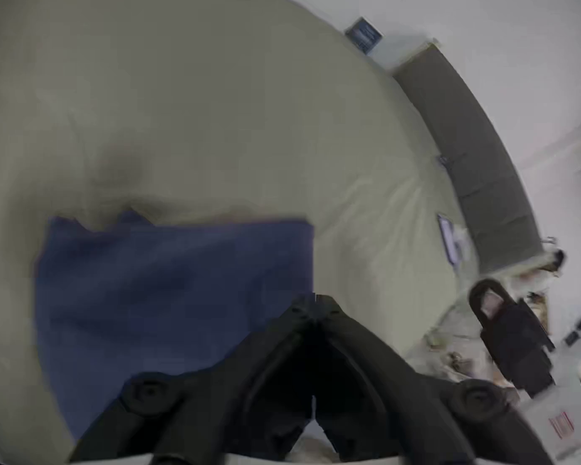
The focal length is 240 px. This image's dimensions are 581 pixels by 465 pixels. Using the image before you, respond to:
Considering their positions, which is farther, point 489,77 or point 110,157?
point 489,77

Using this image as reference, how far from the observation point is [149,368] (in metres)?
0.13

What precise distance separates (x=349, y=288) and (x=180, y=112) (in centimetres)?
28.8

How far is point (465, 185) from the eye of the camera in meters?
0.76

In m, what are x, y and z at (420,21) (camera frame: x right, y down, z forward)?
(0.620, -1.027, 0.722)

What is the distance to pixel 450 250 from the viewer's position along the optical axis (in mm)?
615

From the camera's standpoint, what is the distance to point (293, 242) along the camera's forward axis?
25.3 centimetres

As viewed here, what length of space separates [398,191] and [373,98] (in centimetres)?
34.0

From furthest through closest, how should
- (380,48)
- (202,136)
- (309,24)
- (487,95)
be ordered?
(487,95) > (380,48) > (309,24) > (202,136)

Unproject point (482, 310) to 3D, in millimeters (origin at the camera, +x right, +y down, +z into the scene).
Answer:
(179, 84, 173)

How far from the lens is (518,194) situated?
0.60m

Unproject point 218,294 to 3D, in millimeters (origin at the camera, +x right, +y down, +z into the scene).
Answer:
(-57, 49, 182)

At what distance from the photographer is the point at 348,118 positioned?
1.480 feet

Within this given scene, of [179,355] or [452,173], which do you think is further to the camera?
[452,173]

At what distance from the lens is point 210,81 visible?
0.25m

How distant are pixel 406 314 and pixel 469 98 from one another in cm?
97.4

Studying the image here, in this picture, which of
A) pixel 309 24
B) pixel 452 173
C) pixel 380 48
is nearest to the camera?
pixel 309 24

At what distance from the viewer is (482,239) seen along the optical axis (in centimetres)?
70.9

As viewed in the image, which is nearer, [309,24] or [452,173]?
[309,24]

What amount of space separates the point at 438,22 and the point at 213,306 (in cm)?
145.6

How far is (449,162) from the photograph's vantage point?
80.0 cm

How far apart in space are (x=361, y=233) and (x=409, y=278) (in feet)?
0.53

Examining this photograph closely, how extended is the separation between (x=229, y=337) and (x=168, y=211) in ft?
0.36
